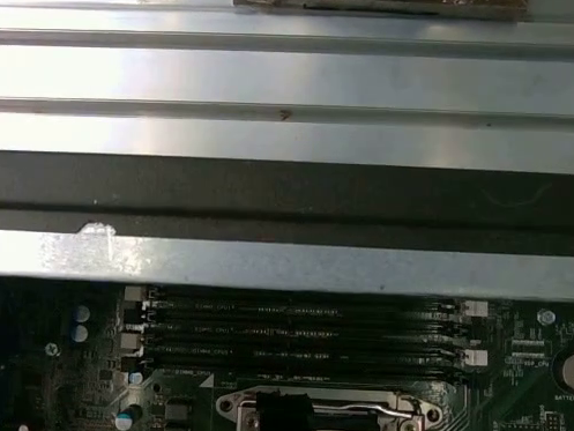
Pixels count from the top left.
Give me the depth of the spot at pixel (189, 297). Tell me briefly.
21.1 cm or so.
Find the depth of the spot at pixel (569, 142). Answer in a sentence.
It's roughly 25.7 cm from the lens.
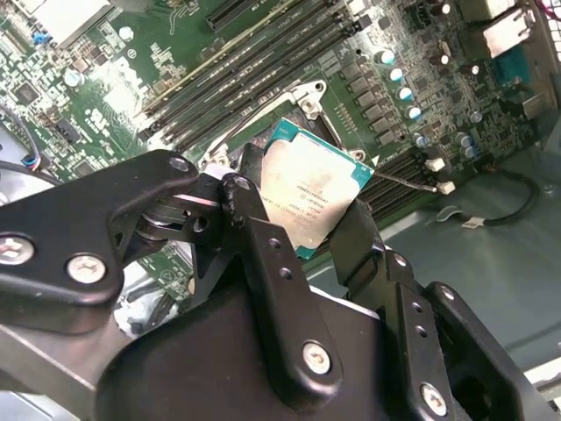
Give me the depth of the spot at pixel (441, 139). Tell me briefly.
24.7 cm or so.
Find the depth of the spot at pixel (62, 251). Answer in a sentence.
It's roughly 6.1 cm from the lens.
